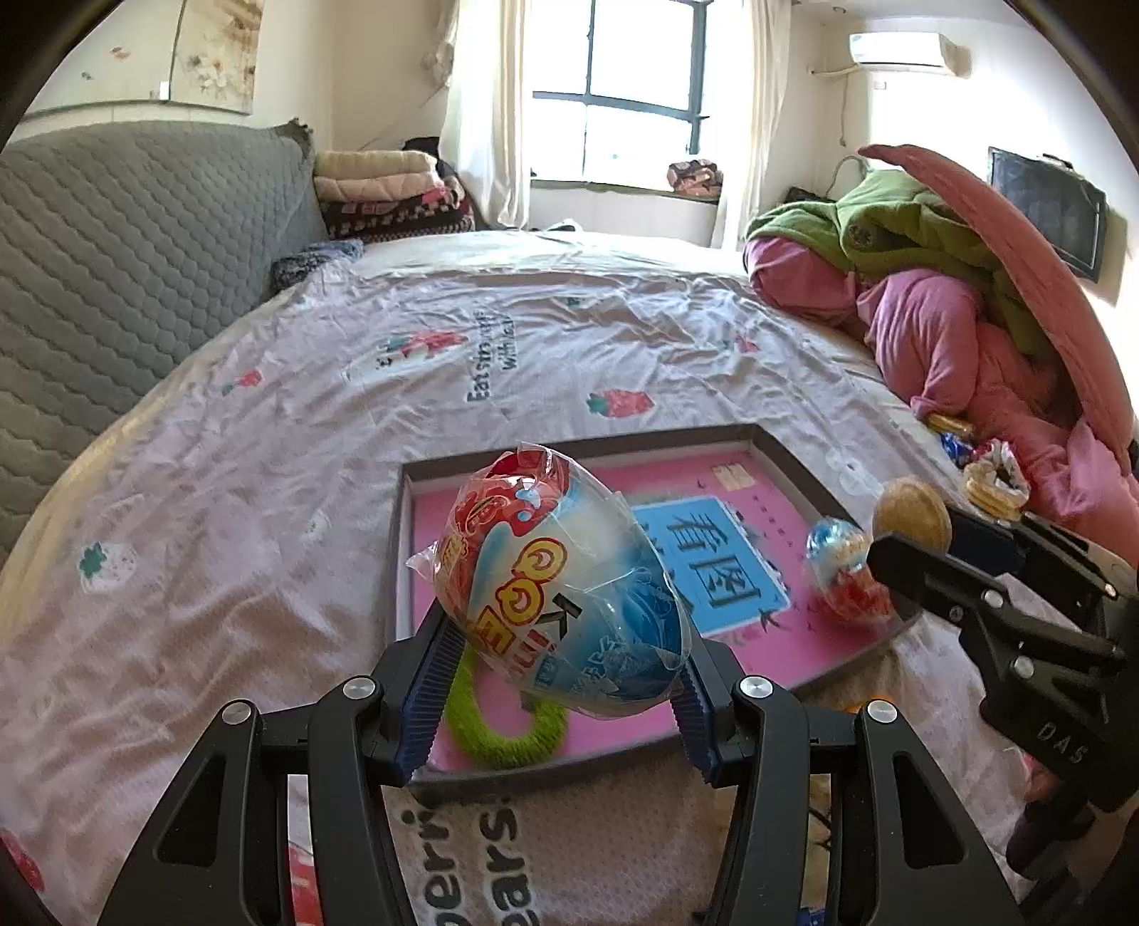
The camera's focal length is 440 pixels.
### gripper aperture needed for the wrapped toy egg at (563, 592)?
4.4cm

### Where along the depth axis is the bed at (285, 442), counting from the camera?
35.2cm

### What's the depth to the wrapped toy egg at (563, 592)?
8.2cm

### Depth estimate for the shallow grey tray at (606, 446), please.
34.5cm

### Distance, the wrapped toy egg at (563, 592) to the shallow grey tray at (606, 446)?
27.1cm

